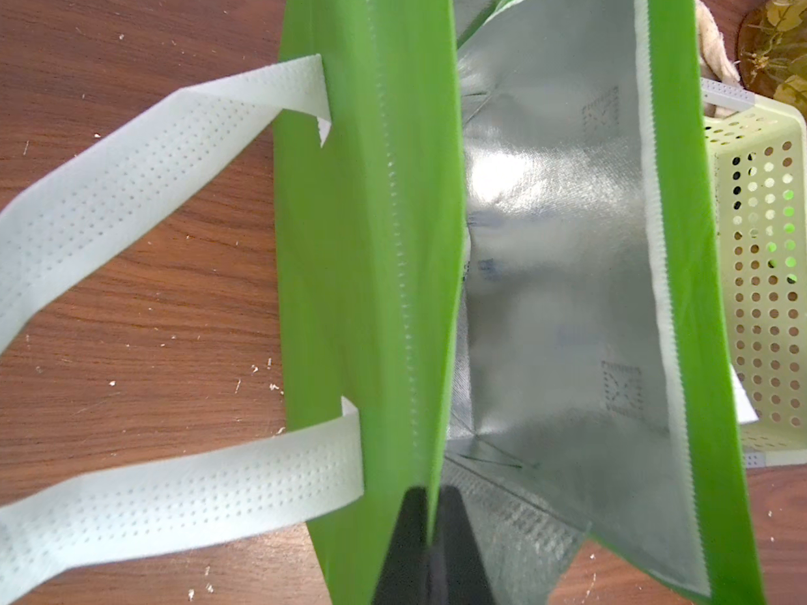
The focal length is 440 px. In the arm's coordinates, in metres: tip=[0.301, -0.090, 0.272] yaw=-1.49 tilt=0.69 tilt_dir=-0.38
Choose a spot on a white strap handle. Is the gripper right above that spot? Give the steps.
White strap handle: pixel (38, 234)
Going straight down, the gripper lands at: (403, 474)
Gap right in the picture ≈ -0.081 m
Gap up in the picture ≈ 0.053 m
Picture right, in the arm's axes = (cos(yaw), sin(yaw)) = (cos(-1.49), sin(-1.49)) = (0.081, -0.997)
Picture up, in the arm's axes = (-sin(yaw), cos(yaw)) = (0.997, 0.081)
Move = gap right × picture right + gap up × picture up = -0.081 × (0.081, -0.997) + 0.053 × (0.997, 0.081) = (0.046, 0.085) m
Goal = tip + move = (0.301, -0.090) + (0.046, 0.085) = (0.347, -0.005) m
Length of the move = √(0.046² + 0.085²) = 0.097 m
Lined up (within 0.02 m)? 0.097 ≥ 0.02, so no
